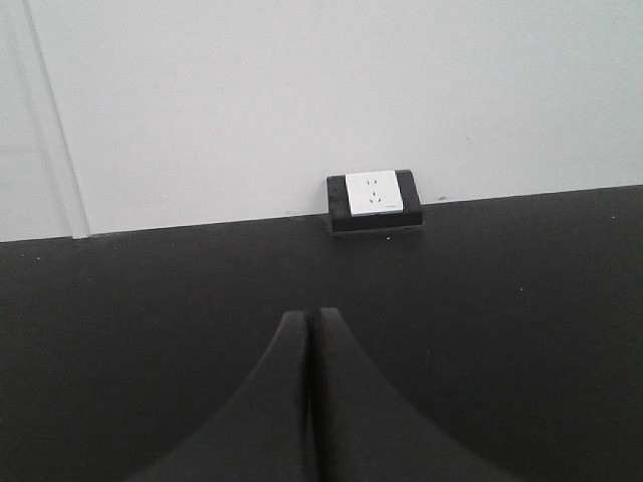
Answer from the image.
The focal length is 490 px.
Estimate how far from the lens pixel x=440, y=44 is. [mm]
770 millimetres.
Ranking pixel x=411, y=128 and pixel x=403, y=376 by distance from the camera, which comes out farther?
Pixel x=411, y=128.
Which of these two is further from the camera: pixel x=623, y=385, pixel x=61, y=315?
Pixel x=61, y=315.
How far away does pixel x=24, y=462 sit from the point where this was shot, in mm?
403 millimetres.
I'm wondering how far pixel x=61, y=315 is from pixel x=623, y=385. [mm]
609 millimetres.
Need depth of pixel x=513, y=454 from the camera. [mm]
372 millimetres.
